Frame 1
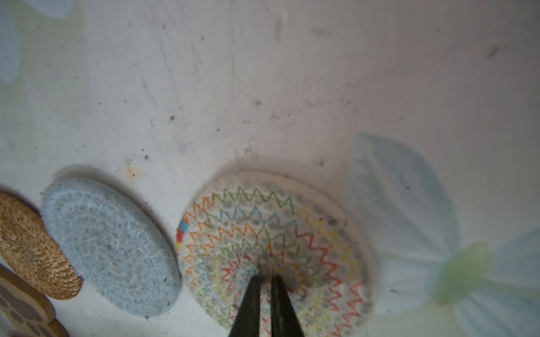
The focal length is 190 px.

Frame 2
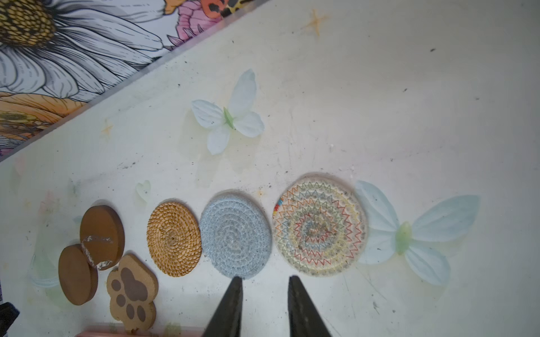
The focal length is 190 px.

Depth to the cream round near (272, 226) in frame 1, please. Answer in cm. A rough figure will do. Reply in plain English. The depth of the cream round near (272, 226) in frame 1 is 9 centimetres.
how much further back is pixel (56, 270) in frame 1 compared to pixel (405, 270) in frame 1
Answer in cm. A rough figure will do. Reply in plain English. From the camera, pixel (56, 270) in frame 1 is more distant than pixel (405, 270) in frame 1 by 8 centimetres.
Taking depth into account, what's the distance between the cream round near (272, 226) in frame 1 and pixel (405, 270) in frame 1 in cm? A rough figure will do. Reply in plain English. Measured in 3D, the distance from the cream round near (272, 226) in frame 1 to pixel (405, 270) in frame 1 is 6 centimetres.
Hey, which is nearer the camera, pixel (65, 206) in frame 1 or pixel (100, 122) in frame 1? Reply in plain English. Between pixel (65, 206) in frame 1 and pixel (100, 122) in frame 1, the one that comes first in depth is pixel (100, 122) in frame 1.
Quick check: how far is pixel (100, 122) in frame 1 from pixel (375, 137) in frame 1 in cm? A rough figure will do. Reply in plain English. The vector from pixel (100, 122) in frame 1 to pixel (375, 137) in frame 1 has a length of 13 centimetres.
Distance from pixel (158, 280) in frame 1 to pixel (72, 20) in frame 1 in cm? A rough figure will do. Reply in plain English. The distance from pixel (72, 20) in frame 1 to pixel (158, 280) in frame 1 is 13 centimetres.
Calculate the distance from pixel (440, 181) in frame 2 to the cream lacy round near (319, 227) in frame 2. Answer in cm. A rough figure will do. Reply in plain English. A string stretched from pixel (440, 181) in frame 2 to the cream lacy round near (319, 227) in frame 2 would measure 12 centimetres.
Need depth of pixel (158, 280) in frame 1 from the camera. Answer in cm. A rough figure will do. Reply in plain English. The depth of pixel (158, 280) in frame 1 is 12 centimetres.
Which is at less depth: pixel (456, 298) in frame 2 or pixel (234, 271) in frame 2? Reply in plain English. Out of pixel (456, 298) in frame 2 and pixel (234, 271) in frame 2, closest to the camera is pixel (456, 298) in frame 2.
